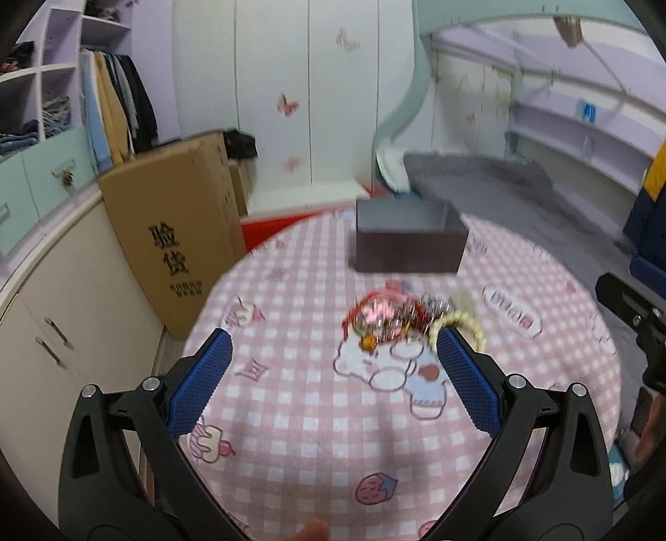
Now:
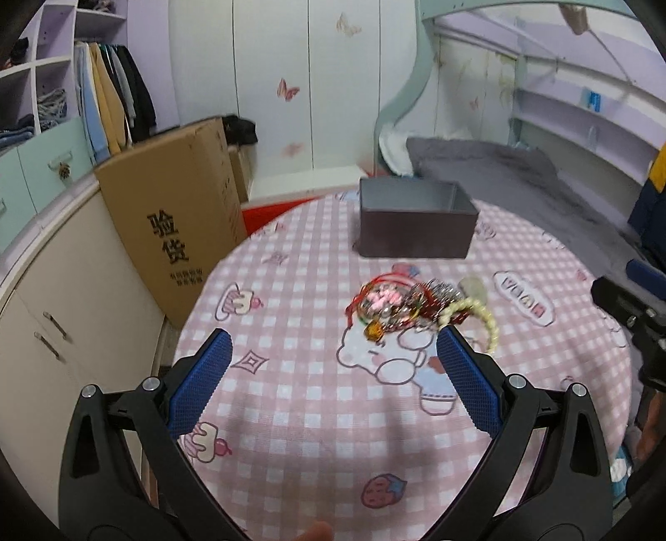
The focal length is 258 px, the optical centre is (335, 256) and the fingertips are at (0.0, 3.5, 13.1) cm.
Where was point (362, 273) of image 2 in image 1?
[357, 289]
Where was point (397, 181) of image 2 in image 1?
[392, 202]
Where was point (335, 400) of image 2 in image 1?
[332, 405]
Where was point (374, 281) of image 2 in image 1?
[368, 296]
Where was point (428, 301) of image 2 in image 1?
[419, 314]
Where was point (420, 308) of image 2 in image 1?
[411, 321]
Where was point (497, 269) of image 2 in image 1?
[487, 284]
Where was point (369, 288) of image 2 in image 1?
[363, 303]
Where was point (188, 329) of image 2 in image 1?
[192, 340]
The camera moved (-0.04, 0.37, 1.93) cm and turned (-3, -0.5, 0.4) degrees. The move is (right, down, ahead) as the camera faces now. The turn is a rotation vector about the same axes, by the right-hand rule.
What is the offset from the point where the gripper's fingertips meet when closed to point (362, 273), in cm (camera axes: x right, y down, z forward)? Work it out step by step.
In image 1: (357, 289)
Lens distortion: small
Without the rotation = (357, 289) rotated by (3, 0.5, -0.4) degrees = (359, 275)
Disparity in x = 359 − 362 = -3 px, too small to triangulate
Estimated depth ≈ 29.0 cm
Right of the camera = (x − centre x) × depth / focal length = (362 − 335) × 29.0 / 258 = 3.0 cm
Down from the camera = (y − centre y) × depth / focal length = (273 − 256) × 29.0 / 258 = 1.9 cm
Offset = (right, down, depth) − fingertips = (3.0, 1.9, 29.0) − (0.0, 3.5, 13.1) = (3.0, -1.6, 15.9) cm
If I closed now, would that point be between the fingertips? no
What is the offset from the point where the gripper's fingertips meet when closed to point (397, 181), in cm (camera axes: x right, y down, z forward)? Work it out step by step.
In image 1: (392, 202)
Lens distortion: small
Without the rotation = (392, 202) rotated by (3, 0.5, -0.4) degrees = (395, 187)
Disparity in y = 187 − 181 = 6 px, too small to triangulate
Estimated depth ≈ 33.7 cm
Right of the camera ≈ 8.6 cm
Down from the camera ≈ -10.3 cm
Offset = (right, down, depth) − fingertips = (8.6, -10.3, 33.7) − (0.0, 3.5, 13.1) = (8.6, -13.8, 20.6) cm
If I closed now, would that point be between the fingertips? no
